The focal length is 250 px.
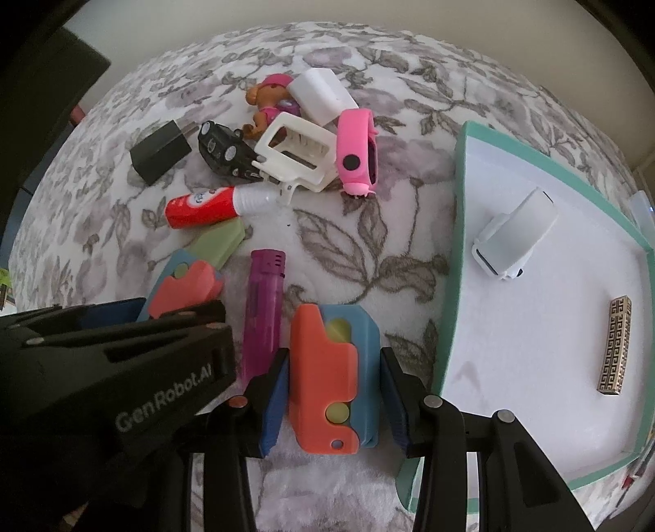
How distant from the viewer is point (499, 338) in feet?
0.388

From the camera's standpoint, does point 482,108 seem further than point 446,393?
Yes

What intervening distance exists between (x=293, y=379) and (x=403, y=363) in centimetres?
5.7

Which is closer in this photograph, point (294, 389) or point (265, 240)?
point (294, 389)

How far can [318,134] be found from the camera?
127 mm

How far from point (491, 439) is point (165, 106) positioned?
403 mm

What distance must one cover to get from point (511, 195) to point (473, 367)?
0.124 m

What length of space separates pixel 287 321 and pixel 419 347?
0.233 feet

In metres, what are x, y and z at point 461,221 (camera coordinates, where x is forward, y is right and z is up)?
(0.110, 0.065, 0.033)

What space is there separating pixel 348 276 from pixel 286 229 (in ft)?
0.155

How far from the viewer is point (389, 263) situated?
0.447 ft

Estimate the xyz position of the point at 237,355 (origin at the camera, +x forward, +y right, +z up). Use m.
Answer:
(0.129, -0.052, -0.037)

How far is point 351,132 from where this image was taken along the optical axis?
0.346 feet

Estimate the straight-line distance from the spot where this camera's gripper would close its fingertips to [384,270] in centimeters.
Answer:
5.4

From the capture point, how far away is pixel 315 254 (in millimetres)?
140

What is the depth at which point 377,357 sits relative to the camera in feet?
0.344

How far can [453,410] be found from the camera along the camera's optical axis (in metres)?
0.068

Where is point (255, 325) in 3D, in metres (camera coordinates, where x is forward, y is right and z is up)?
(0.123, -0.039, -0.019)

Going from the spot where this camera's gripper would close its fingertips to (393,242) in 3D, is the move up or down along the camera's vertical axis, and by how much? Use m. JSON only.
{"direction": "up", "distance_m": 0.062}

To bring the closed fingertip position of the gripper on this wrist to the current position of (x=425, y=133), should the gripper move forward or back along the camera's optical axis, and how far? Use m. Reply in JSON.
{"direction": "forward", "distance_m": 0.031}

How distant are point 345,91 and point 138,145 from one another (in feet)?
0.610

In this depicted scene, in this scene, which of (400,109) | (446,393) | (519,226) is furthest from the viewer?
(400,109)

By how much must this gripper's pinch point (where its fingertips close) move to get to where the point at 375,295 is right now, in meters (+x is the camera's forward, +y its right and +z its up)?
(0.003, 0.022, 0.033)

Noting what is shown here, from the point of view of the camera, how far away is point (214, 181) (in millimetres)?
160

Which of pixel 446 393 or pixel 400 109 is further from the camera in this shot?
pixel 400 109

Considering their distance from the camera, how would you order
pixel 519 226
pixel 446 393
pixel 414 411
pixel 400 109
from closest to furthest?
1. pixel 414 411
2. pixel 519 226
3. pixel 446 393
4. pixel 400 109

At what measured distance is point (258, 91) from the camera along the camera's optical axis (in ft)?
0.477
